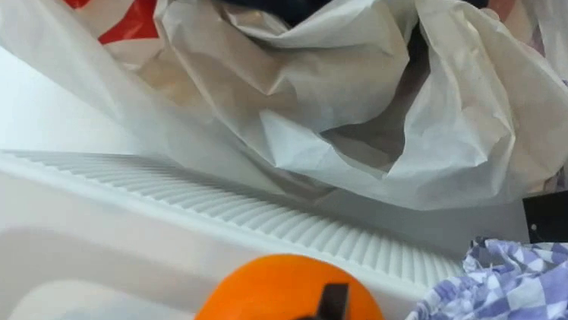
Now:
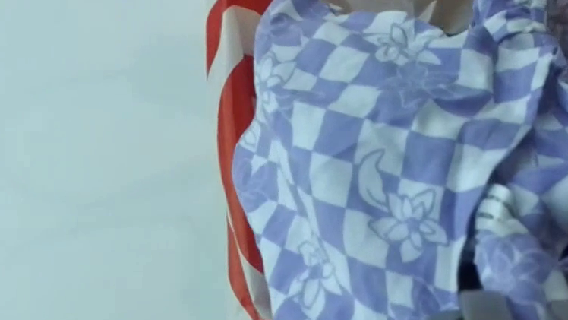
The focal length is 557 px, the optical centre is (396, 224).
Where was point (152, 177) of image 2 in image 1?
out of view
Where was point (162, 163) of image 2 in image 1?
out of view
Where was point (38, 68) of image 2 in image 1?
out of view
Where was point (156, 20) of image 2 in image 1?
out of view
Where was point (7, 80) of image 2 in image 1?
out of view
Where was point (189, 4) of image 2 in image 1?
out of view
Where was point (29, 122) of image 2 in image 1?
out of view
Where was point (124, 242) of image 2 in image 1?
out of view
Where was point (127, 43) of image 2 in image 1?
out of view
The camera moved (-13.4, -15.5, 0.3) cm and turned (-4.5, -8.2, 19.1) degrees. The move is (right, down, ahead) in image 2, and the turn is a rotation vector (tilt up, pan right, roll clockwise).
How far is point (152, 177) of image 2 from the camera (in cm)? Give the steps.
Same point in image 1: out of view, so can't triangulate
Estimated depth ≈ 40.2 cm
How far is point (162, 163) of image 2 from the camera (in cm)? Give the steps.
Same point in image 1: out of view, so can't triangulate
Estimated depth ≈ 40.0 cm
